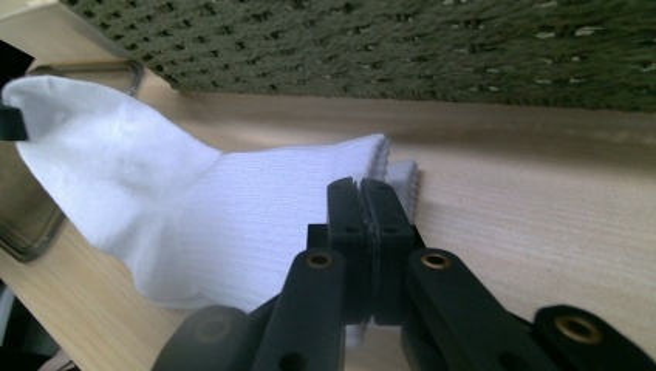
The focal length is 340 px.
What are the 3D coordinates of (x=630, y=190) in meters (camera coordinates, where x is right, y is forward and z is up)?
(0.102, 0.112, -0.002)

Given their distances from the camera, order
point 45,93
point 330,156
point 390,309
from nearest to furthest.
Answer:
point 390,309 < point 330,156 < point 45,93

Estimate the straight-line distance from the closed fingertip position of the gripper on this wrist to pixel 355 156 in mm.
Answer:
35

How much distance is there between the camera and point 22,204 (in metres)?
0.325

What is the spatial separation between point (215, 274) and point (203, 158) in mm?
73

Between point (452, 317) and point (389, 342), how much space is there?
0.083 meters

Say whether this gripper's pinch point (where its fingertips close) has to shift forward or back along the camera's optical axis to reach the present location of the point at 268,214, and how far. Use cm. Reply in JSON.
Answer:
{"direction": "forward", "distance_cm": 5.0}

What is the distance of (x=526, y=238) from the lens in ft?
0.397

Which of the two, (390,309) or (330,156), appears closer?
(390,309)

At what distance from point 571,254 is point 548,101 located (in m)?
0.059

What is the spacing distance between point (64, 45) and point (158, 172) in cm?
28.0

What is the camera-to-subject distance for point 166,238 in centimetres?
18.1

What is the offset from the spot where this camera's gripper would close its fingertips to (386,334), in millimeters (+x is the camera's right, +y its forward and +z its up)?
(13, 14, -50)

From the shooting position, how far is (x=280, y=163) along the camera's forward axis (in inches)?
6.82

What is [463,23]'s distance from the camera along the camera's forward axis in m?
0.112

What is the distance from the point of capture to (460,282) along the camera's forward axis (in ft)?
0.206

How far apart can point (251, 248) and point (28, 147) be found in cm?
18.3

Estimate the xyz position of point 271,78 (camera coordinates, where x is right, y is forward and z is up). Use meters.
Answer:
(-0.032, 0.195, 0.062)

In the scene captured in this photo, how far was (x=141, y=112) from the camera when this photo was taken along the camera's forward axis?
0.216m

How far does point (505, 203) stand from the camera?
12.9 cm

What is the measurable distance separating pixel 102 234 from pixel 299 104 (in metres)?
0.132

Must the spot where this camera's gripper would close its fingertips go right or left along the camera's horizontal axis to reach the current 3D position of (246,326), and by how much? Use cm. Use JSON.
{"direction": "left", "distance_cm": 2.2}

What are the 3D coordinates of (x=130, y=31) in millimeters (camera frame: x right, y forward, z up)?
(-124, 211, 97)

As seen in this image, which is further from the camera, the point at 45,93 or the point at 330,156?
the point at 45,93

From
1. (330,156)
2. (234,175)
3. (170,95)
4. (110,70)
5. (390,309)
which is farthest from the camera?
(110,70)

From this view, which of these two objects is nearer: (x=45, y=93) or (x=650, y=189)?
(x=650, y=189)

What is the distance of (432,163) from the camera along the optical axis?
0.148 meters
